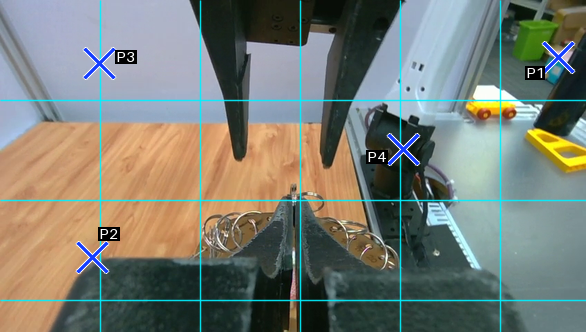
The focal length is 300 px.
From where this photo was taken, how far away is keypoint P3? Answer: ~0.676 meters
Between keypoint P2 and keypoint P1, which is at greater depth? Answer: Keypoint P1
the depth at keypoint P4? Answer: ~0.402 meters
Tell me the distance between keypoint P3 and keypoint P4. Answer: ~0.691 meters
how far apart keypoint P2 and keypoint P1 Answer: ~4.134 meters
